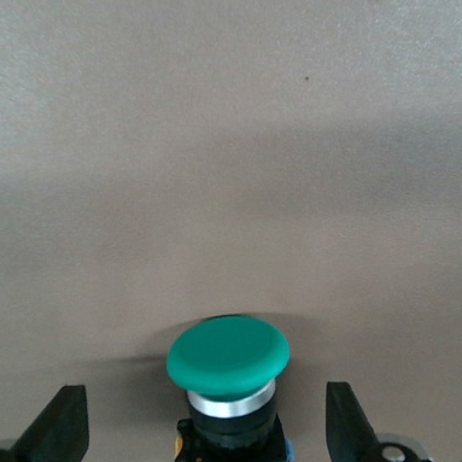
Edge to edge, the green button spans 3.8 cm.
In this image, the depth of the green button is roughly 14.6 cm.
